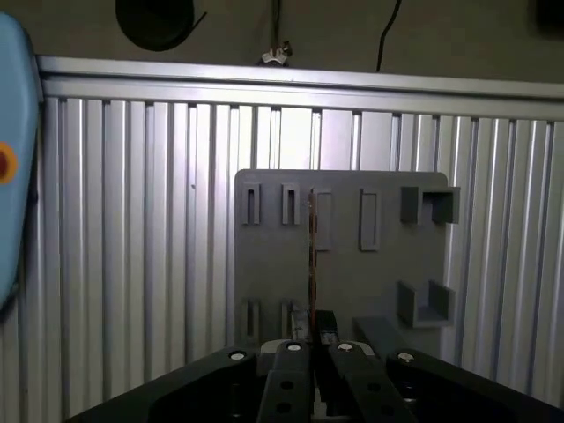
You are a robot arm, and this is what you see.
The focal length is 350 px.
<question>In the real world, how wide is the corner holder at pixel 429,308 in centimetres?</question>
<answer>Around 5.1 cm.</answer>
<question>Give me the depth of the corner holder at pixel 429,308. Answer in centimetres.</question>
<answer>Around 33.7 cm.</answer>
